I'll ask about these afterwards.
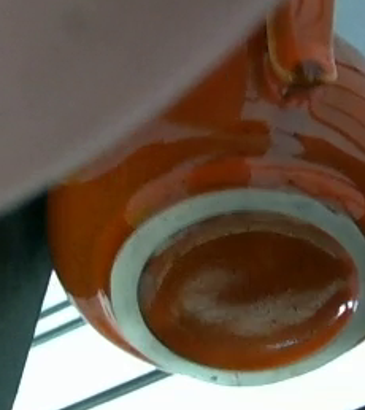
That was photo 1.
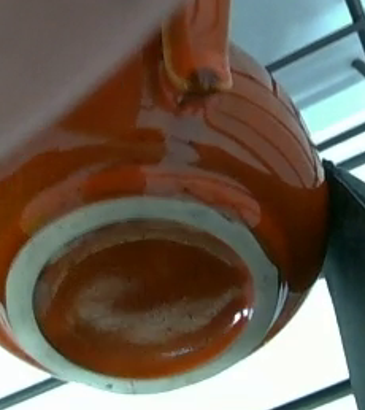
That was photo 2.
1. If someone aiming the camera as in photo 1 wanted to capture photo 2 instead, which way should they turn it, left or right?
right
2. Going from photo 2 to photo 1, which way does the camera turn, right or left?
left
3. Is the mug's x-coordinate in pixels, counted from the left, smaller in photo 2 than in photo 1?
yes
